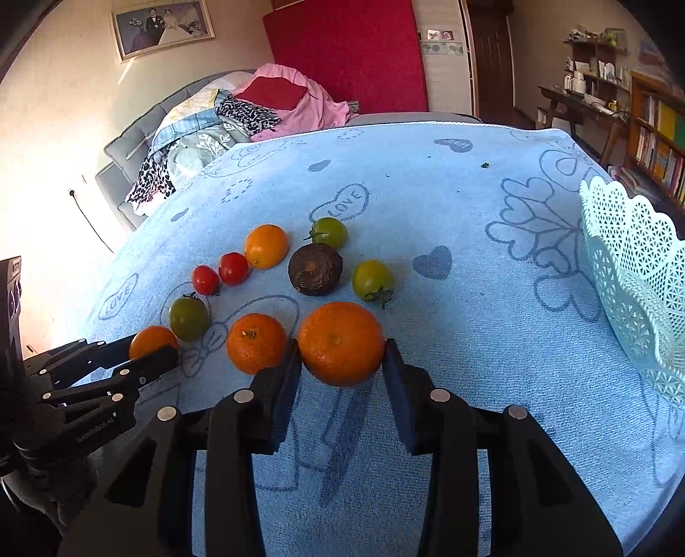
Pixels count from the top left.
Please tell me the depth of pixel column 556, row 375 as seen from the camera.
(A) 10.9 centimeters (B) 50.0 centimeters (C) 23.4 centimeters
A

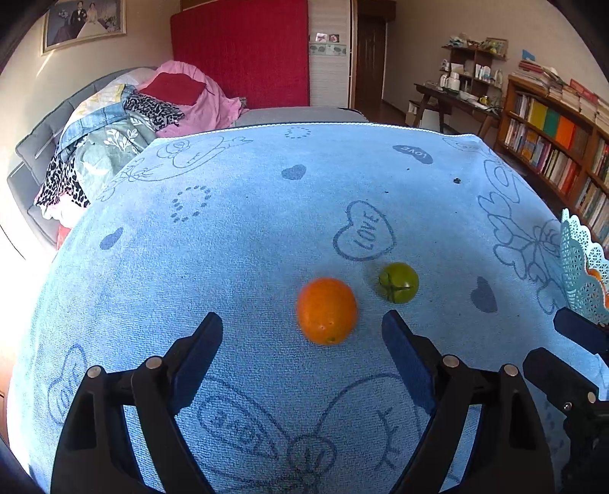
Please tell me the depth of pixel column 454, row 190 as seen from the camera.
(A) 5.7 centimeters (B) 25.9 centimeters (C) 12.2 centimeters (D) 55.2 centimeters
B

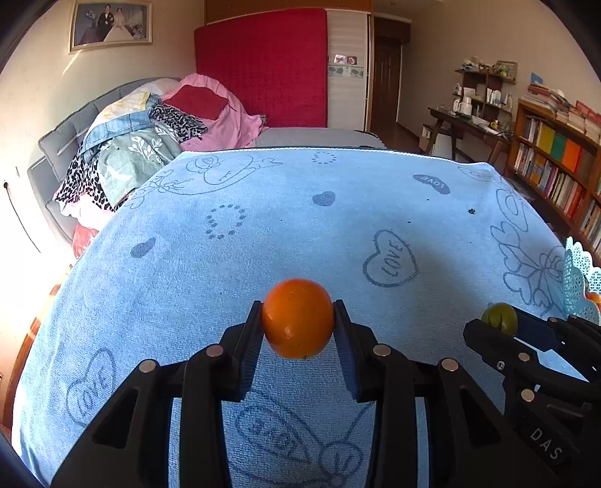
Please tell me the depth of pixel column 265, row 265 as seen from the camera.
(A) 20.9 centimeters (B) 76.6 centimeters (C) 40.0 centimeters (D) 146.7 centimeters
A

